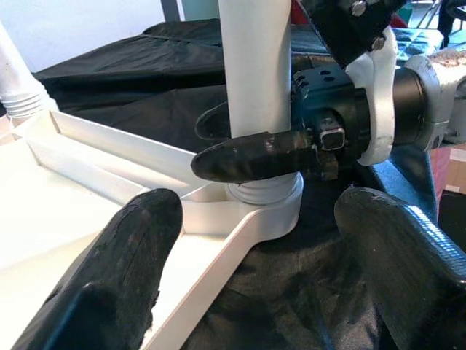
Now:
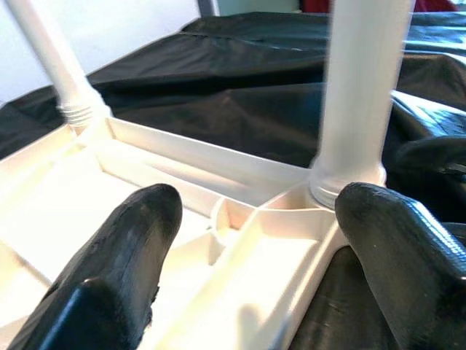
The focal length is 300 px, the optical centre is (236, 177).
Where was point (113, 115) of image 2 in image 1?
[59, 109]
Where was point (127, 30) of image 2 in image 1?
[87, 29]
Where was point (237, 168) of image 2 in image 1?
[171, 160]
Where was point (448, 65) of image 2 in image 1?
hidden
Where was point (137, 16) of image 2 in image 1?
[97, 15]
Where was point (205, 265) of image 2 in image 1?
hidden
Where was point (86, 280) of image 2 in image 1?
on the gripper
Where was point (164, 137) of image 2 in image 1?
[103, 130]
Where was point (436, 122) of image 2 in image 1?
hidden
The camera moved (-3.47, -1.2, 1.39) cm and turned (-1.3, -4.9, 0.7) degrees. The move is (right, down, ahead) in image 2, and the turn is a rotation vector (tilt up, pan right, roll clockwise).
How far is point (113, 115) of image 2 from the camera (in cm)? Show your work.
Match in image 1: (59, 109)
Lens distortion: small
Without the rotation = (59, 109) rotated by (1.3, 4.9, -0.7) degrees = (90, 107)
Shift in x = 90 − 113 = -23 px
Pixels from centre = 90 − 236 = -146 px
Depth = (focal length × move right − pixels from centre × move ahead) / shift = (300 × (-3.47) − (-146) × 1.39) / (-23) = (-1041 − (-202.94)) / (-23) = -838.06 / (-23) = 36.4 cm
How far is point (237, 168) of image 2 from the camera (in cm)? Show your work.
Match in image 1: (171, 160)
Lens distortion: small
Without the rotation = (171, 160) rotated by (1.3, 4.9, -0.7) degrees = (197, 154)
Shift in x = 197 − 237 = -40 px
Pixels from centre = 197 − 236 = -39 px
Depth = (focal length × move right − pixels from centre × move ahead) / shift = (300 × (-3.47) − (-39) × 1.39) / (-40) = (-1041 − (-54.21)) / (-40) = -986.79 / (-40) = 24.7 cm
